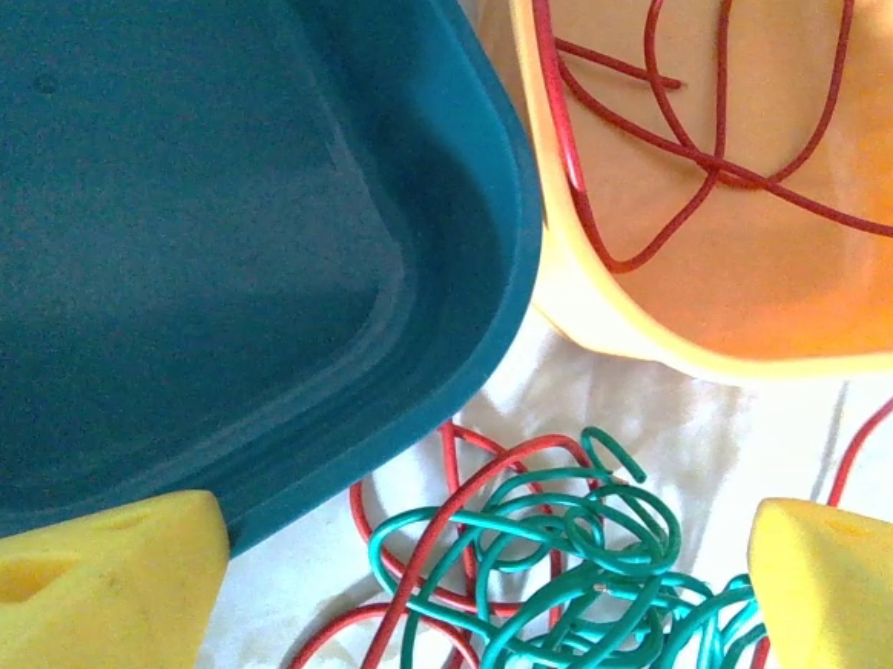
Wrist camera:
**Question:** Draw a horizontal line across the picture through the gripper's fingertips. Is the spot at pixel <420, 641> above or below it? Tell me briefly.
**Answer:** In the picture, the spot at pixel <420, 641> is below the gripper's fingertips.

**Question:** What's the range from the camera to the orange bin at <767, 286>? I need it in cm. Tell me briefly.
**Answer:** 20.5 cm or so.

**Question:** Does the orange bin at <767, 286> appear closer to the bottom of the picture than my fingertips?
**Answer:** No.

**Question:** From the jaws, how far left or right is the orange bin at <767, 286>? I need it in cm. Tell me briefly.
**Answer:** About 9.6 cm right.

